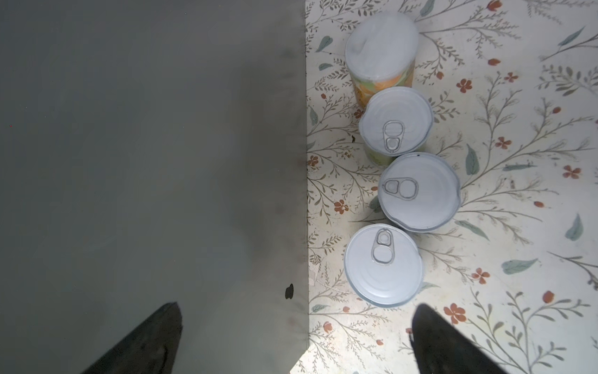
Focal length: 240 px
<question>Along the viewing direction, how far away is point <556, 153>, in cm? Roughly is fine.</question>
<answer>25 cm</answer>
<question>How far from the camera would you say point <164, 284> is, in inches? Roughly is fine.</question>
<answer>5 in</answer>
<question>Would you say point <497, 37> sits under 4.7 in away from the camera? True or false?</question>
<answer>false</answer>
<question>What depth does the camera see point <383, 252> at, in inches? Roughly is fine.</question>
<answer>9 in</answer>
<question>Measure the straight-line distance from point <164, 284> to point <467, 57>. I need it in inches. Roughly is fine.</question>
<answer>15 in</answer>
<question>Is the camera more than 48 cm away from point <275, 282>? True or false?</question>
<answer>false</answer>
